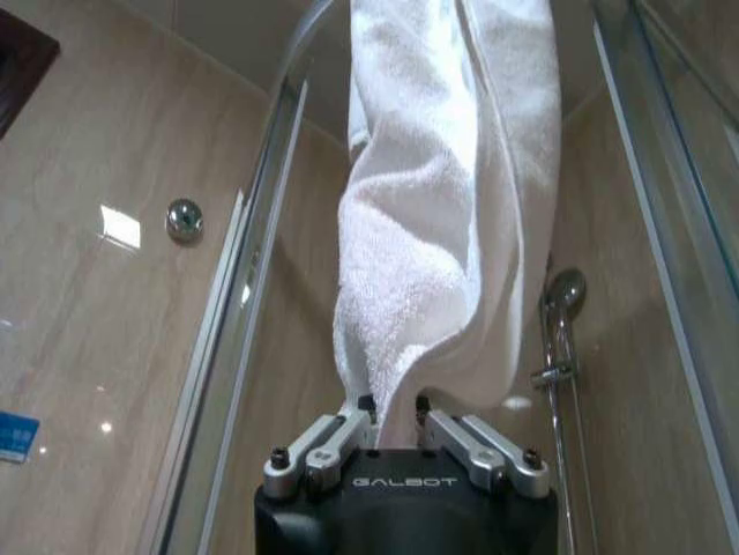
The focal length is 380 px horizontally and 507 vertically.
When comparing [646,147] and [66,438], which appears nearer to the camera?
[646,147]

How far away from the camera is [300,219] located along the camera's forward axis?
1.15 m

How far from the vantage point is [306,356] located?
3.327ft

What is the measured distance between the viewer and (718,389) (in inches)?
13.35

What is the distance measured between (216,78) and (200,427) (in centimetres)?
96.1

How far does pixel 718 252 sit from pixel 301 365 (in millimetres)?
843

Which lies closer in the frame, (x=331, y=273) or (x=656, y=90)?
(x=656, y=90)

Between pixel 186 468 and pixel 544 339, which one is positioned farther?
pixel 544 339

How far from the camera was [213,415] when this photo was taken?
487 millimetres

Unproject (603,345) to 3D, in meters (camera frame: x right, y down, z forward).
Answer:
(0.520, 0.114, 0.882)

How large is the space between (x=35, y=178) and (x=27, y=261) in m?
0.16

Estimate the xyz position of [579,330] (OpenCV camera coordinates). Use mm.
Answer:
(497, 94, 946)

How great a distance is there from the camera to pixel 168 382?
0.84 meters

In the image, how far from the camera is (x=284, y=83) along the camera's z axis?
2.669 ft

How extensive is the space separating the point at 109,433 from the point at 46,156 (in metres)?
0.51

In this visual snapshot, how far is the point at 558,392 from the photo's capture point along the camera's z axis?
908 millimetres

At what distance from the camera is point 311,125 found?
1267mm
